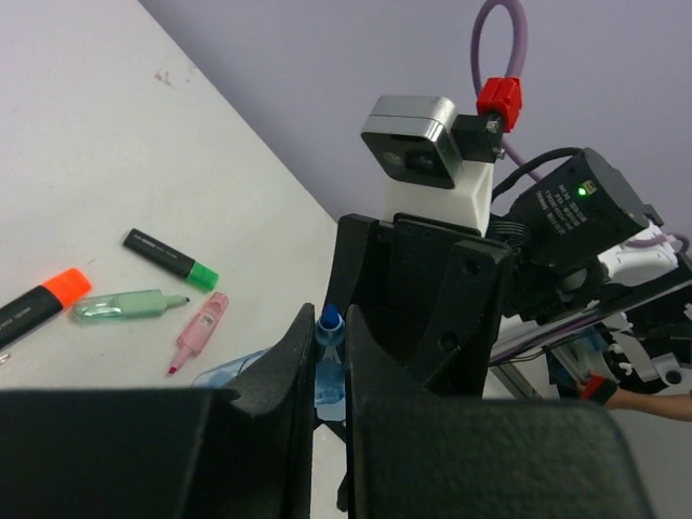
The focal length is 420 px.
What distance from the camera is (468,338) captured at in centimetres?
19.2

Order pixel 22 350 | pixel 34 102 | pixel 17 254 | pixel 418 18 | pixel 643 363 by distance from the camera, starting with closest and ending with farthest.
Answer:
pixel 22 350 < pixel 17 254 < pixel 34 102 < pixel 418 18 < pixel 643 363

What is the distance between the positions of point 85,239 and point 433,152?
0.38 metres

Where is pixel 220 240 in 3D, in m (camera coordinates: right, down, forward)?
(-0.170, -0.028, 0.539)

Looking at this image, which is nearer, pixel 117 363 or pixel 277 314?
pixel 117 363

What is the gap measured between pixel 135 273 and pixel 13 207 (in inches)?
4.59

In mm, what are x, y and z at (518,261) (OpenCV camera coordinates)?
(103, -1, 260)

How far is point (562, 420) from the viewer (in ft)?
0.11

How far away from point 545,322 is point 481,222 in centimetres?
14.3

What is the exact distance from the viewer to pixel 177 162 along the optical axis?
555 mm

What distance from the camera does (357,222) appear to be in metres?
0.22

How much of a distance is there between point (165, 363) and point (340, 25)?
54.7 cm

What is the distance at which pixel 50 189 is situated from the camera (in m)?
0.41

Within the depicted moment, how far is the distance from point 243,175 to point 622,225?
53.6cm

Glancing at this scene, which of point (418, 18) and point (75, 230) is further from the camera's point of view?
point (418, 18)

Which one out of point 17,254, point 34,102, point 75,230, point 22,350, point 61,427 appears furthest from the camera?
point 34,102

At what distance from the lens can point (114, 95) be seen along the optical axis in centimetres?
53.1

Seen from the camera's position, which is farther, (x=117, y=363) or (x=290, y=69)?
(x=290, y=69)

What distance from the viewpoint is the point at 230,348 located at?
470 millimetres

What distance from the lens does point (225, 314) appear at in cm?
48.8

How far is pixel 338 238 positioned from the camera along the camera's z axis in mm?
224

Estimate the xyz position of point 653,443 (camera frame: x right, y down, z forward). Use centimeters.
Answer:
(134.5, 80.9, 186.1)

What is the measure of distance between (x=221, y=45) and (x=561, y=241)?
26.93 inches
